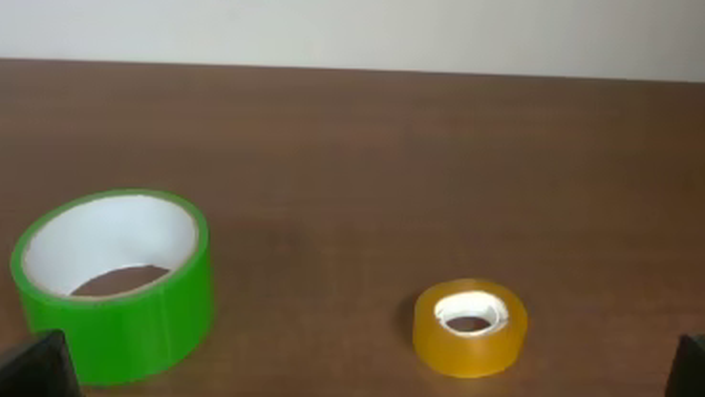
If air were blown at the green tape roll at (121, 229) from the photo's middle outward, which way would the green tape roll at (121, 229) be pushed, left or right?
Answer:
Left.
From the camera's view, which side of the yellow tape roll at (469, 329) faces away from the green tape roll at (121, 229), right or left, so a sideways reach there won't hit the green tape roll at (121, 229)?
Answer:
Right.
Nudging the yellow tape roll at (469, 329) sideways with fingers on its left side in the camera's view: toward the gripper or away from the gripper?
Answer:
Away from the gripper.
